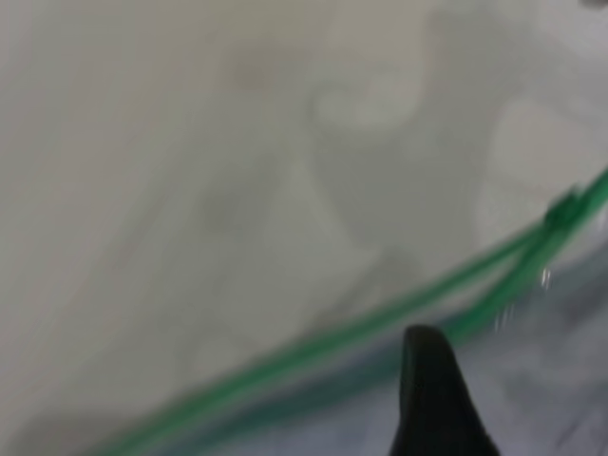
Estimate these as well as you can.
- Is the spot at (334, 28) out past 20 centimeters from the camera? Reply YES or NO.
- YES
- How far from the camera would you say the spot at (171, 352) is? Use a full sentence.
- The depth of the spot at (171, 352) is 32.0 centimeters.
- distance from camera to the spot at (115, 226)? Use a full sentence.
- The range from the camera to the spot at (115, 226) is 33.4 centimeters.
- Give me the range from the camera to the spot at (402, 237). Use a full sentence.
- The distance from the camera to the spot at (402, 237) is 36.7 centimeters.
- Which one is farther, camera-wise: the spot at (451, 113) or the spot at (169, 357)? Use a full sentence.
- Comparing the spot at (451, 113) with the spot at (169, 357), the object at greater depth is the spot at (451, 113).
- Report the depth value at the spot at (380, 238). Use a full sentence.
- Measured from the camera, the spot at (380, 238) is 36.4 centimeters away.
